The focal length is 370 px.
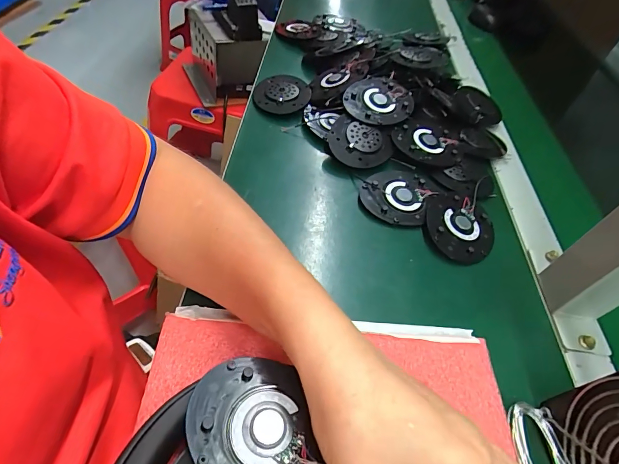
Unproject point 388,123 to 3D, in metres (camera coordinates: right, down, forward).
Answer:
(0.088, -0.121, 0.407)

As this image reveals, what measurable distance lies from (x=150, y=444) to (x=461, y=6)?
1.098 meters

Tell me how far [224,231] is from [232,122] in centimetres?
70.0

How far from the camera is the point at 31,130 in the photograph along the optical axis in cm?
19.0

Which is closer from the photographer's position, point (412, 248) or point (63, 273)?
point (63, 273)

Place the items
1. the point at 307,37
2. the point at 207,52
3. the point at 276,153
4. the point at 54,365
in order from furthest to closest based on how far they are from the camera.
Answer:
the point at 207,52, the point at 307,37, the point at 276,153, the point at 54,365

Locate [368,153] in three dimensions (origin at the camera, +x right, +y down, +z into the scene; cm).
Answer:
(6.2, -8.4, 38.8)

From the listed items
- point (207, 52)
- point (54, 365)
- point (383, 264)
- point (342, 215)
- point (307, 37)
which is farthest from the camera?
point (207, 52)

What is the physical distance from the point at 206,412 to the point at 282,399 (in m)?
0.041

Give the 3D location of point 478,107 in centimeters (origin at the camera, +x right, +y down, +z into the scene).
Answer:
(21.7, -16.0, 47.0)

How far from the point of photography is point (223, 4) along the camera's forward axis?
77.0cm

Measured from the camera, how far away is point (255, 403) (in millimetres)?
197

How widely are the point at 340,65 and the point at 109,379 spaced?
41.8cm

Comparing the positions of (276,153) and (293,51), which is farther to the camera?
(293,51)

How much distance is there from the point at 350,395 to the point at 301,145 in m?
0.299

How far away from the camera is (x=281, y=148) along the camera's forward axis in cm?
39.8

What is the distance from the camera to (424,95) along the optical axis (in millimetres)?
454

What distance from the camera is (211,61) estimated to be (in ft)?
2.624

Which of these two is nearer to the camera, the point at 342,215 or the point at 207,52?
the point at 342,215

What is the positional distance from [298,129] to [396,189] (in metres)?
0.134

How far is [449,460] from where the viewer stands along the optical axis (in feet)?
0.484

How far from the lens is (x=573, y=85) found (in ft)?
3.018

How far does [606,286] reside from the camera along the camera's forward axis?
0.273m
